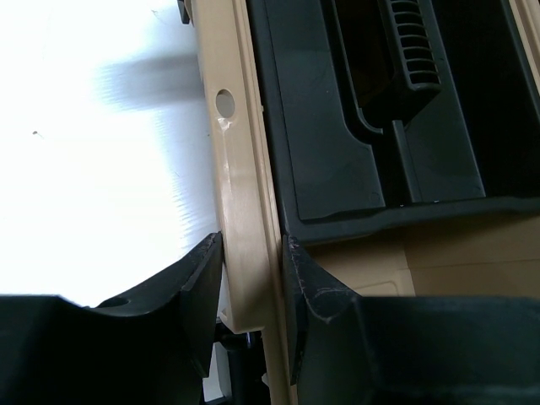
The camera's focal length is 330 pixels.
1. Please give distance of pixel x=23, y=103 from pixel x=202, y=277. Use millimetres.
around 297 millimetres
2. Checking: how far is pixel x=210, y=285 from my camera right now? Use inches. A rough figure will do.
around 4 inches
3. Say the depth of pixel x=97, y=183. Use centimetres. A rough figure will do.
around 29 centimetres
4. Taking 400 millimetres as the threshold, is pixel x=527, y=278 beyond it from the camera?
no
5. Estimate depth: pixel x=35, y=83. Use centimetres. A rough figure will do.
around 30 centimetres
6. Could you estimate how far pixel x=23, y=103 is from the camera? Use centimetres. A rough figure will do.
around 29 centimetres
